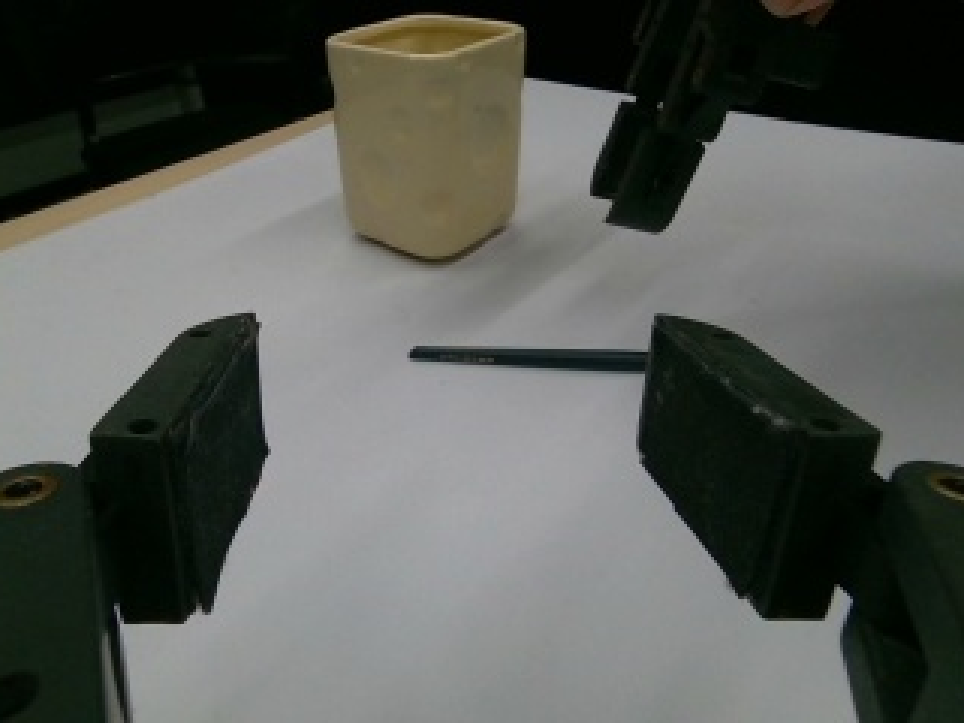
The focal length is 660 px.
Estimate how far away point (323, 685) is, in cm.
18.0
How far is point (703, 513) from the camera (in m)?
0.090
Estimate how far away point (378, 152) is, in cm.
33.5
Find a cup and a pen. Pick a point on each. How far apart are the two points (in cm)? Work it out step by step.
Cup: at (423, 67), depth ~ 29.6 cm
Pen: at (600, 359), depth ~ 28.3 cm
Difference in the image plane ~ 15.3 cm
Depth difference = 29.6 - 28.3 = 1.3 cm
Straight-line distance = sqrt(difference in the image plane**2 + depth difference**2) = sqrt(15.3**2 + 1.3**2) = 15.4 cm
